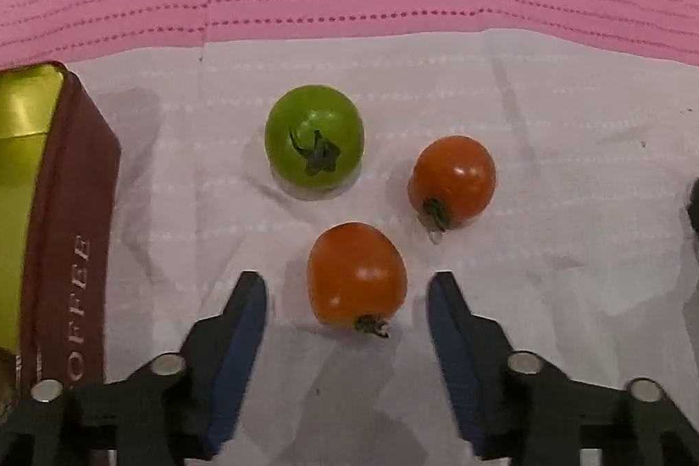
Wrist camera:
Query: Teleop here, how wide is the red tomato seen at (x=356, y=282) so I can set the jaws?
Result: ~32mm.
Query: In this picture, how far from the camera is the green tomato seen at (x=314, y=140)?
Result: ~142mm.
